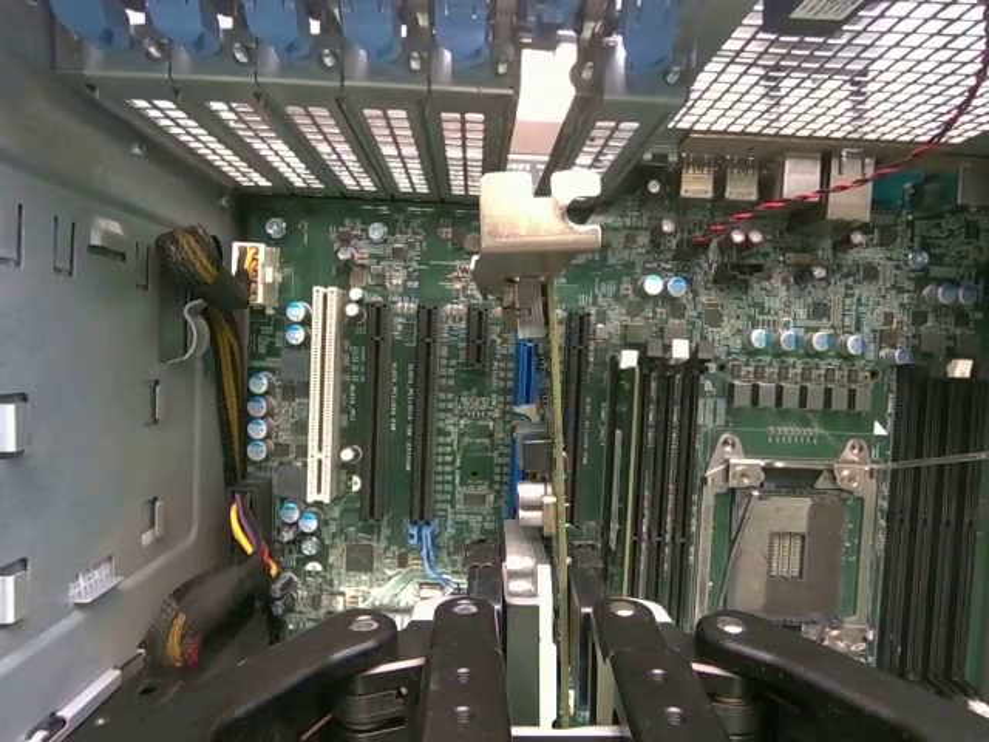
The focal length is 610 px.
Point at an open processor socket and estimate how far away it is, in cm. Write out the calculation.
Position in the image: (788, 543)
Opposite edges: (699, 541), (869, 548)
Apparent size = √((869 − 699)² + (548 − 541)²) = 170 px
Real size ≈ 7.5 cm
Depth = focal length × real size / apparent size = 610 × 7.5 / 170 = 26.9 cm
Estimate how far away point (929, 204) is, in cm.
24.9
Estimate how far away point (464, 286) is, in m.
0.25
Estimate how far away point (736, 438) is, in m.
0.26
